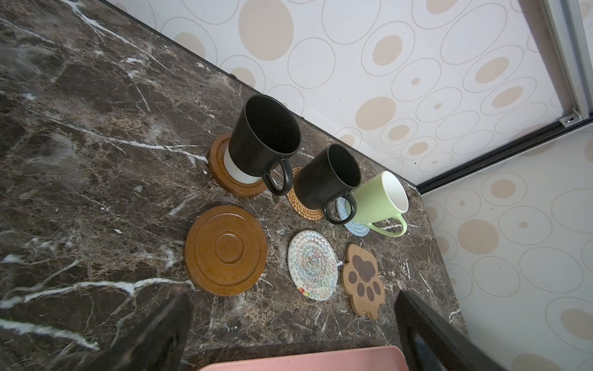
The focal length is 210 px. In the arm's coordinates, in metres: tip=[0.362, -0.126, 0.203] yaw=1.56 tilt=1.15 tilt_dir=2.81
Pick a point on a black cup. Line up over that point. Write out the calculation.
Black cup: pixel (328, 178)
Going straight down, the gripper lands at: (187, 322)
Offset right in the picture: about 0.143 m
Offset up in the picture: about 0.183 m
Picture right, in the arm's axes = (cos(yaw), sin(yaw)) = (cos(1.56), sin(1.56)) = (0.011, 1.000)
Picture up, in the arm's axes = (-sin(yaw), cos(yaw)) = (-1.000, 0.011)
Move = offset right * picture right + offset up * picture up = 0.143 * (0.011, 1.000) + 0.183 * (-1.000, 0.011) = (-0.181, 0.145) m
Goal = tip + move = (0.362, -0.126) + (-0.181, 0.145) = (0.181, 0.019) m
Length of the move = sqrt((-0.181)^2 + 0.145^2) = 0.232 m
Lined up to begin with (within 0.02 m)? 0.232 >= 0.02, so no
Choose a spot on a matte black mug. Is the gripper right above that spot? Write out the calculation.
Matte black mug: pixel (272, 124)
Going straight down, the gripper lands at: (187, 322)
Offset right in the picture: about 0.039 m
Offset up in the picture: about 0.235 m
Picture right, in the arm's axes = (cos(yaw), sin(yaw)) = (cos(1.56), sin(1.56)) = (0.011, 1.000)
Picture up, in the arm's axes = (-sin(yaw), cos(yaw)) = (-1.000, 0.011)
Move = offset right * picture right + offset up * picture up = 0.039 * (0.011, 1.000) + 0.235 * (-1.000, 0.011) = (-0.235, 0.042) m
Goal = tip + move = (0.362, -0.126) + (-0.235, 0.042) = (0.127, -0.084) m
Length of the move = sqrt((-0.235)^2 + 0.042^2) = 0.239 m
Lined up (within 0.02 m)? 0.239 >= 0.02, so no
